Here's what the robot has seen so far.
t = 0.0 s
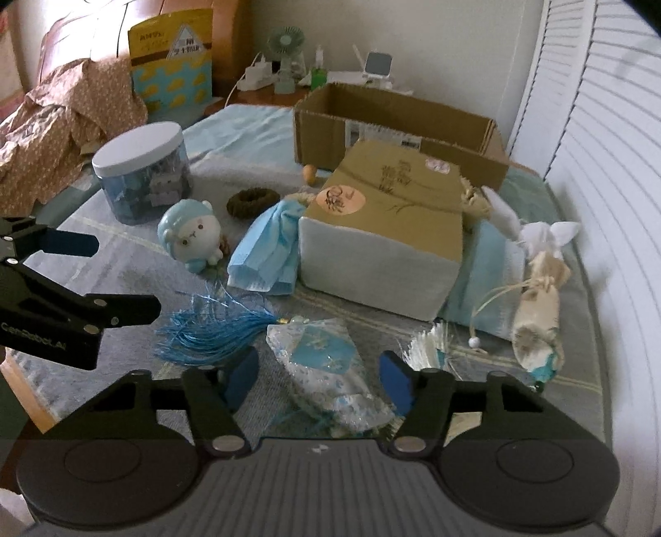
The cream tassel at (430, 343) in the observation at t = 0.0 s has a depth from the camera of 7.1 in.
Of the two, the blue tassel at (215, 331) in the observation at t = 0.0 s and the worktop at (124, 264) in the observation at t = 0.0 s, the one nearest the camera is the blue tassel.
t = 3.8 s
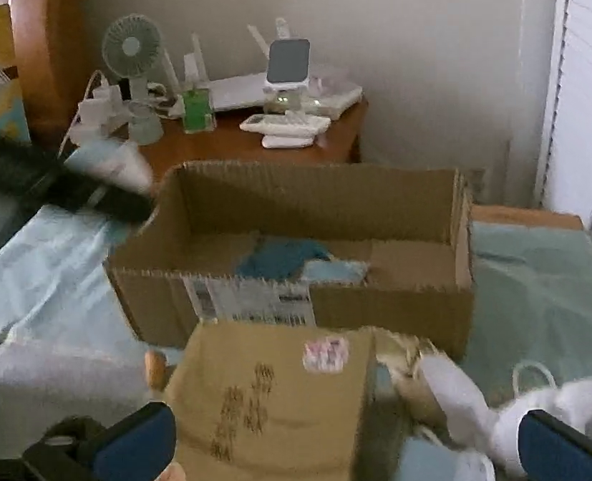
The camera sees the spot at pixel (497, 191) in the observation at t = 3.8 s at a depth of 39.7 in.
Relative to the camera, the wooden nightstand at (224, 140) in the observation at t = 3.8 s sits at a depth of 32.3 in.
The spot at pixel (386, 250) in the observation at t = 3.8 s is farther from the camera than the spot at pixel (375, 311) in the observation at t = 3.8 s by 4.5 in.
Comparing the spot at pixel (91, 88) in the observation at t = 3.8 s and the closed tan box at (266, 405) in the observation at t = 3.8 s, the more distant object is the spot at pixel (91, 88) in the observation at t = 3.8 s.
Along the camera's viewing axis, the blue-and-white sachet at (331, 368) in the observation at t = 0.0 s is 6.0 in out.
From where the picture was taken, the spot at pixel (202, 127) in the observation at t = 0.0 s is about 16.7 in away.
